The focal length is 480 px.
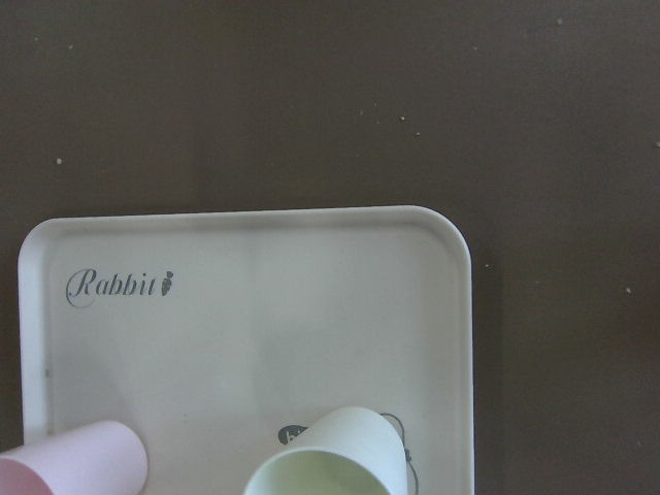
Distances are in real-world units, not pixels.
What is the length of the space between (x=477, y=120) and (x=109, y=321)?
273mm

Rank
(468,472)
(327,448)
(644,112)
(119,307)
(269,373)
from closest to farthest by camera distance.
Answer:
(327,448) → (644,112) → (468,472) → (269,373) → (119,307)

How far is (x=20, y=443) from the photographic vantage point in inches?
13.91

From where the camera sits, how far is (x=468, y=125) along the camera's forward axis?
27.0 centimetres

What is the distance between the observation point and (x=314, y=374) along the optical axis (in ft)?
0.961

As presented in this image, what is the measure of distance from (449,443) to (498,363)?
0.179ft

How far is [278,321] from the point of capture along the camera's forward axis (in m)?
0.298

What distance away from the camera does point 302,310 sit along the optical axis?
11.57 inches

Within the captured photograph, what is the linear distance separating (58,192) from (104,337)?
10.9cm

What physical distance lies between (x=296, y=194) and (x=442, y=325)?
0.118m

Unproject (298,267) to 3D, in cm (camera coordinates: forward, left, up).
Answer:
(29.4, 2.0, -1.3)

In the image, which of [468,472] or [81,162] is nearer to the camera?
[468,472]

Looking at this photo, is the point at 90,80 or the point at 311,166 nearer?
the point at 311,166

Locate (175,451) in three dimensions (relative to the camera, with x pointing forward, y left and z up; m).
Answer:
(0.318, 0.104, -0.137)

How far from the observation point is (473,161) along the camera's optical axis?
0.269m

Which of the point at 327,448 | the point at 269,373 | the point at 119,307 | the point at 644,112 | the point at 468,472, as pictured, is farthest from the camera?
the point at 119,307

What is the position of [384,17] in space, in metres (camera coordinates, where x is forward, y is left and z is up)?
(0.281, -0.031, 0.135)

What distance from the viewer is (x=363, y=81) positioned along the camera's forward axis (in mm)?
284

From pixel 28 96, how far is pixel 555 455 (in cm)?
41.9

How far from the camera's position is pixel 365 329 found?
28.4 cm

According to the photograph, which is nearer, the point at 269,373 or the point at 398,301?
the point at 398,301

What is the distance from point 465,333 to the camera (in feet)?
0.871

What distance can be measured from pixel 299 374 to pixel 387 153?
14.5 cm
